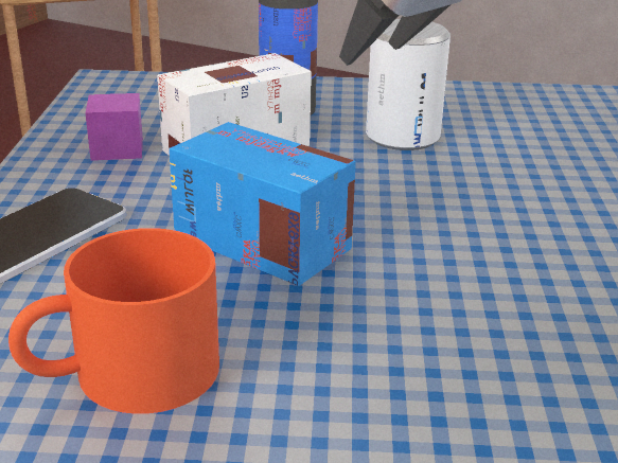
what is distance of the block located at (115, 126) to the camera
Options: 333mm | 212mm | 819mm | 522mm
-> 819mm
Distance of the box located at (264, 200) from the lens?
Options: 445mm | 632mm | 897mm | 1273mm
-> 632mm
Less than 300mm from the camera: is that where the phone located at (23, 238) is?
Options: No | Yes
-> No
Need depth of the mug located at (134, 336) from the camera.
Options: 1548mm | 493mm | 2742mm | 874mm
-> 493mm
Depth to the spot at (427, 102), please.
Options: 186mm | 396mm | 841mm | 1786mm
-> 841mm
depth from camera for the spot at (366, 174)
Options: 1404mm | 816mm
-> 816mm
